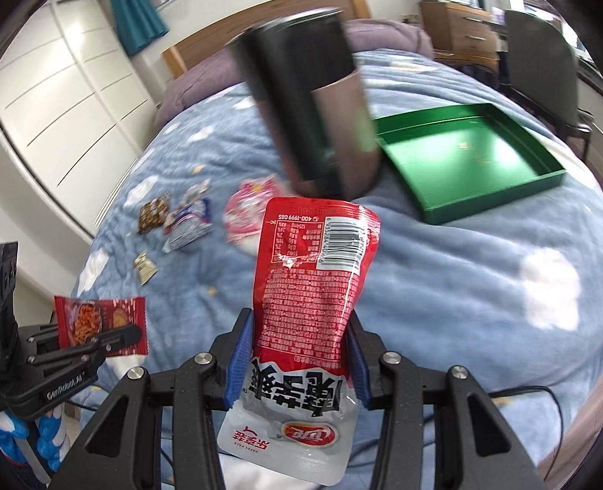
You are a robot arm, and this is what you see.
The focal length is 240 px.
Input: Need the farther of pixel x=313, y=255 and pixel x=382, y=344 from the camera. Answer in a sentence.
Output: Of pixel x=313, y=255 and pixel x=382, y=344, the more distant from the viewpoint is pixel x=313, y=255.
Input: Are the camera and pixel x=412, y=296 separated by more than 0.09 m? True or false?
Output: True.
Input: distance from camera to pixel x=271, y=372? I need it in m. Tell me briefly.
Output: The camera's distance to pixel x=271, y=372 comes out to 0.095 m.
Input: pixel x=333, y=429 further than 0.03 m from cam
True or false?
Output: True.
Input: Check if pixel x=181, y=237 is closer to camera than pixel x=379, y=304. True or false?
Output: False.
